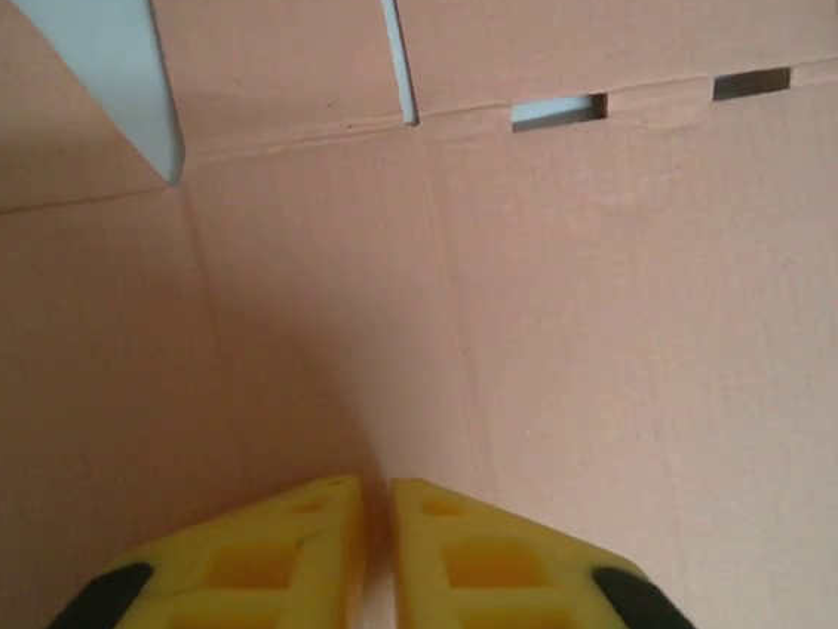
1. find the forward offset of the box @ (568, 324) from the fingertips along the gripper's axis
2.6 cm.
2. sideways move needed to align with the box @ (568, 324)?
3.7 cm to the right.
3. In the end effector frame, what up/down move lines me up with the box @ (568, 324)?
1.9 cm up.
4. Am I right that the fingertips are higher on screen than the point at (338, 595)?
Yes.
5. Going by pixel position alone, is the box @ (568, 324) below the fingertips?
No.
